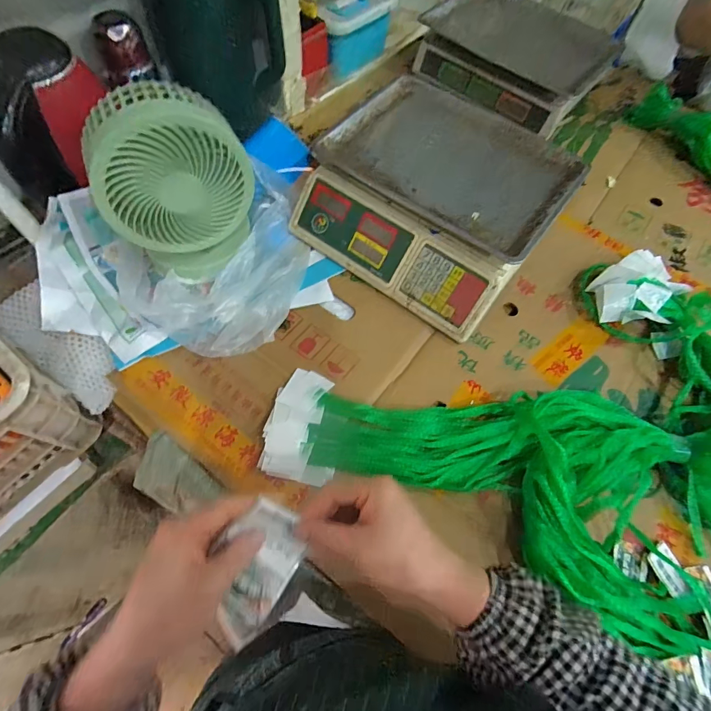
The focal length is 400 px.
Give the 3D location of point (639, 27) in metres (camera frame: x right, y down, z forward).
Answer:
(0.932, -1.077, 1.304)

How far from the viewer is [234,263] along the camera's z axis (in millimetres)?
560

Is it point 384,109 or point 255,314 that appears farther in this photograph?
point 384,109

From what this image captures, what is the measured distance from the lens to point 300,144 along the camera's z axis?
639 mm

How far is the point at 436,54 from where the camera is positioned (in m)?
0.784

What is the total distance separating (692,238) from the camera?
2.222 ft

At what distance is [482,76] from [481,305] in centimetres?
53.0

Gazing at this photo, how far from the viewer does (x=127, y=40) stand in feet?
1.752

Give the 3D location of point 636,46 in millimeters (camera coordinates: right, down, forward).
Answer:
(944, -1039, 1337)

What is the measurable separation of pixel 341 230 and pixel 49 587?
0.818 m

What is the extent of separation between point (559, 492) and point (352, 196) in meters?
0.462

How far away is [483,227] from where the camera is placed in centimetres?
52.6

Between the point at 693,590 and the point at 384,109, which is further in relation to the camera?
the point at 384,109

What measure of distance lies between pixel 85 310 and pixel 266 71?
47.9cm

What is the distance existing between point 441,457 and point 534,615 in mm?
203

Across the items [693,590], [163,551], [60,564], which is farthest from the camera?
[60,564]

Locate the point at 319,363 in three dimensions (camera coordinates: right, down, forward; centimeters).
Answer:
(-4.9, 1.0, 54.0)

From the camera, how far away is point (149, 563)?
266mm

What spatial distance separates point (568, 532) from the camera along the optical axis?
0.420 m

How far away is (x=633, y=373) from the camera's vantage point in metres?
0.550

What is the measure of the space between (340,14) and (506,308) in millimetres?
643

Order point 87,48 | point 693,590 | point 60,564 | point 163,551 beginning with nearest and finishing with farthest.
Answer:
point 163,551 < point 693,590 < point 87,48 < point 60,564

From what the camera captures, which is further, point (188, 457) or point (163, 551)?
point (188, 457)
